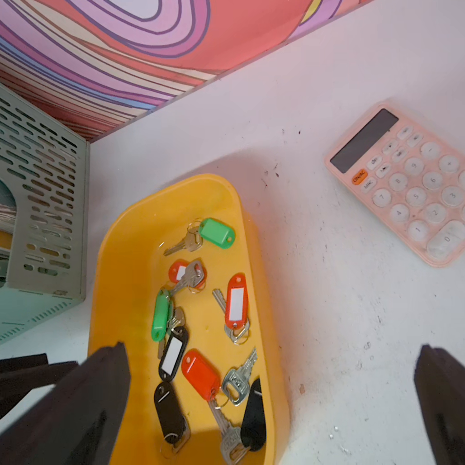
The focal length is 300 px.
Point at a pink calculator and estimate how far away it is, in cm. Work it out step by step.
Pixel: (434, 196)
Edge pixels: (380, 219), (449, 144)
Span in the image = sqrt((449 - 380)**2 + (219 - 144)**2) = 102 px
Physical span ~ 9.0 cm
Distance = focal length * physical span / span in the image = 300 * 9.0 / 102 = 26.5 cm
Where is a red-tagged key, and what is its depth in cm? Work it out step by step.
Pixel: (202, 375)
Edge pixels: (184, 355), (217, 393)
Span in the image = sqrt((217 - 184)**2 + (393 - 355)**2) = 50 px
Physical span ~ 4.9 cm
Distance = focal length * physical span / span in the image = 300 * 4.9 / 50 = 29.4 cm
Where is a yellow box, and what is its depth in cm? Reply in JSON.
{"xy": [148, 228], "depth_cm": 35.9}
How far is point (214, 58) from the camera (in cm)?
46.8
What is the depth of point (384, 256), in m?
0.271
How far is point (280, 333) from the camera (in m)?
0.279
